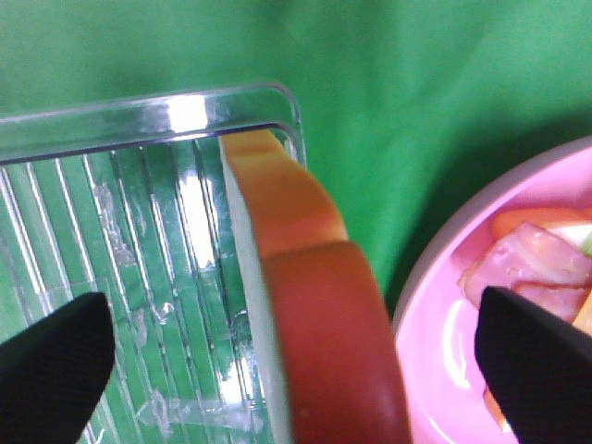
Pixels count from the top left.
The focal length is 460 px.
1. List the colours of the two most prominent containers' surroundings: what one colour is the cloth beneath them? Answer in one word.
Green
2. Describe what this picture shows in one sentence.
A close-up from above shows an orange and white block-like item over a clear ridged tray, next to a pink dish holding colourful food-like pieces, all on a green cloth, with dark gripper fingertips at the lower left and right.
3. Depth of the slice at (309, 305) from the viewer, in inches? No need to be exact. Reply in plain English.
Roughly 3 in from the viewpoint.
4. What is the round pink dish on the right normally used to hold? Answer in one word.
Food
